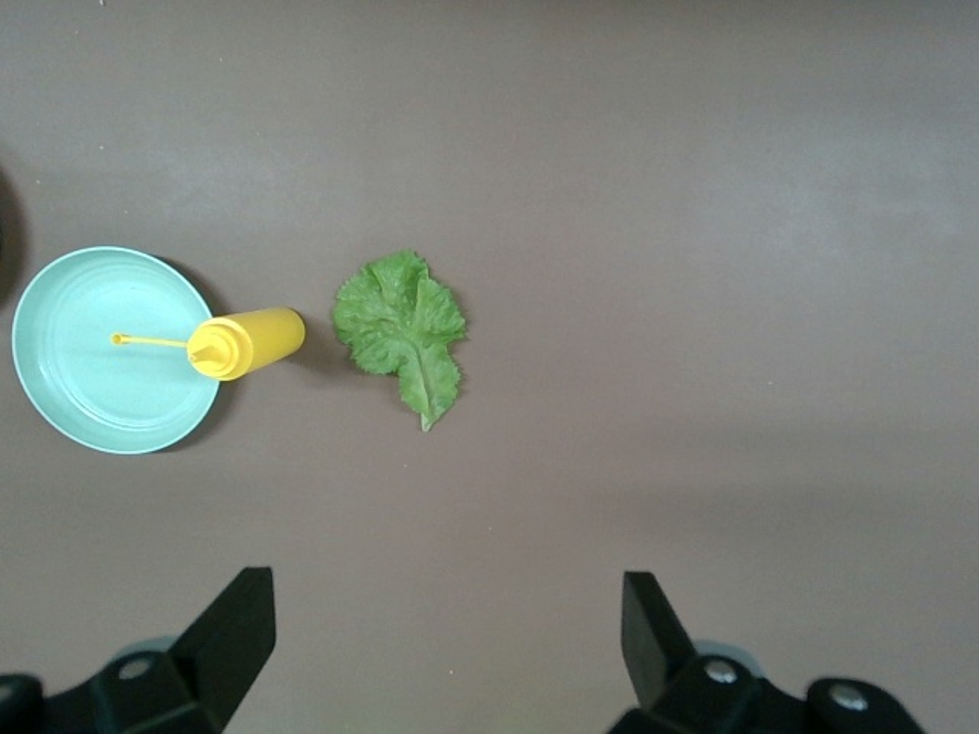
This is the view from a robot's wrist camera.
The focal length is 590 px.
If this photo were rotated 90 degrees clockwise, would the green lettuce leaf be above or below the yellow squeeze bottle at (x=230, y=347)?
below
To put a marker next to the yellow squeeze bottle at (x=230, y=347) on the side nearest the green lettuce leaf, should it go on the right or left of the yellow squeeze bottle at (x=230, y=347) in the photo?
right
